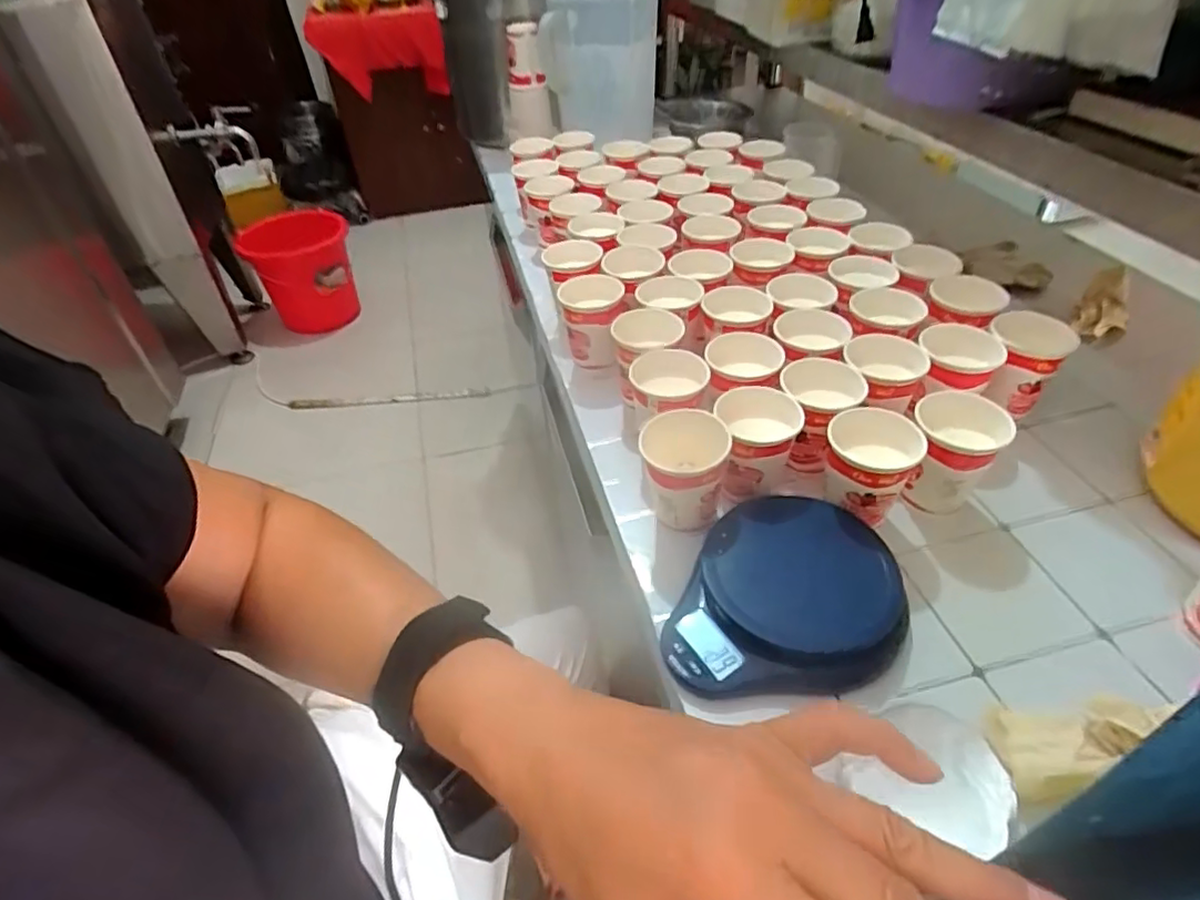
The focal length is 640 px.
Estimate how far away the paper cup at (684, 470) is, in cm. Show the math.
Endpoints: (686, 408), (686, 531)
True span ≈ 9.8 cm
Apparent span = 531 − 408 = 123 px
Depth = focal length × true span / apparent span = 640 × 9.8 / 123 = 51.0 cm
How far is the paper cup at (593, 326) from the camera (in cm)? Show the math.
Endpoints: (590, 274), (590, 369)
True span ≈ 10.0 cm
Apparent span = 369 − 274 = 95 px
Depth = focal length × true span / apparent span = 640 × 10.0 / 95 = 67.4 cm
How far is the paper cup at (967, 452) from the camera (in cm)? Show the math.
Endpoints: (948, 390), (948, 512)
True span ≈ 9.7 cm
Apparent span = 512 − 390 = 122 px
Depth = focal length × true span / apparent span = 640 × 9.7 / 122 = 50.9 cm
